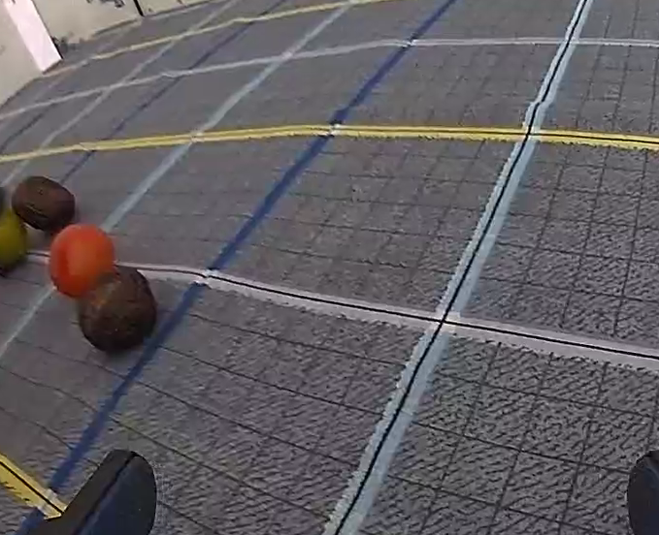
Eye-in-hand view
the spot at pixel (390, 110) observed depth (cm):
30.2
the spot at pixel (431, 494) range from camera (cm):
14.3
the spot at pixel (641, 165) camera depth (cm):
20.9
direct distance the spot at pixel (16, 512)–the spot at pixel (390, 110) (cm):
25.2
